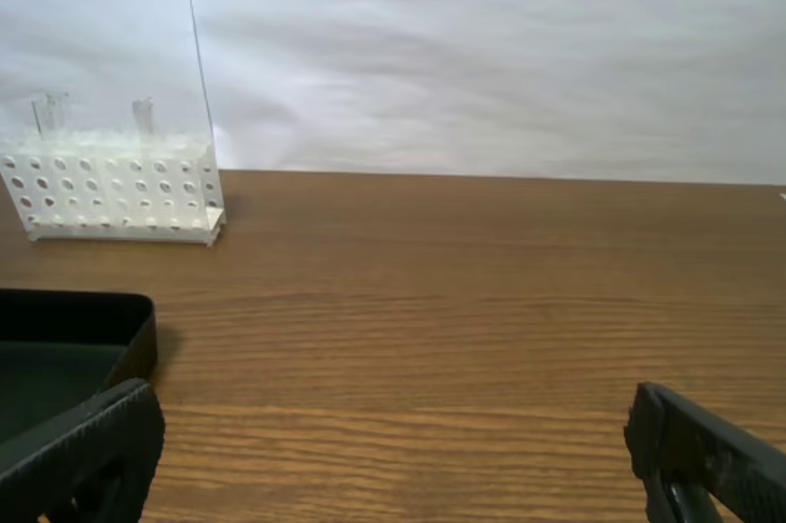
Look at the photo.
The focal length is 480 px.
(1) State whether the rack at 112,184 appears left or right of the gripper.
Solution: left
(2) Does the tray at 34,354 lie on the left-hand or right-hand side of the gripper?
Solution: left
(3) By how much should the gripper move forward to bring its tips level with the tray at 34,354 (m)? Round it.
Solution: 0.19
(4) Determine the axial distance between the fingertips and the rack at 112,184. I need it in m. Round it.
Solution: 0.35
